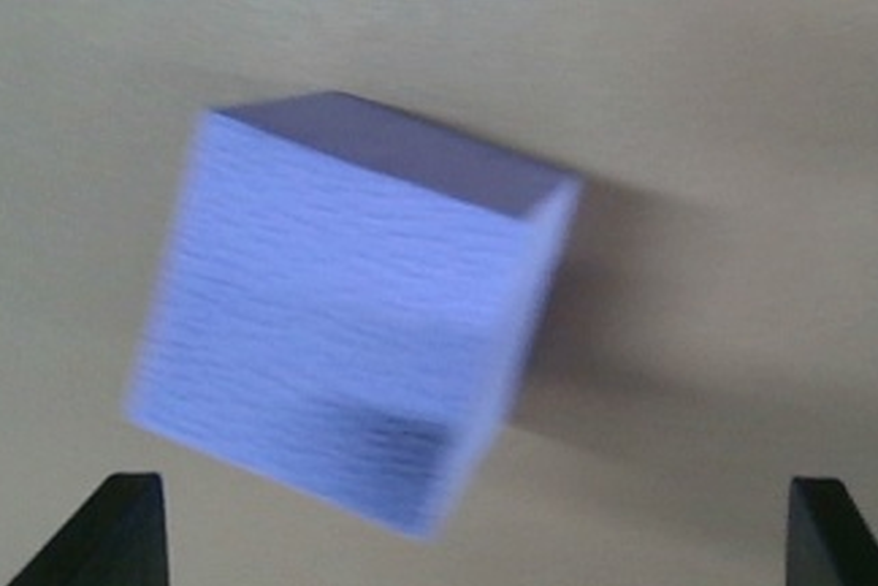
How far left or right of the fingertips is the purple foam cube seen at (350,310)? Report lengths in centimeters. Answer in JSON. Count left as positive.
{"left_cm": 2.2}
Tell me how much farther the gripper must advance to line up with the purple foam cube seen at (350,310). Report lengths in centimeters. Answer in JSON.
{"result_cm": 1.8}
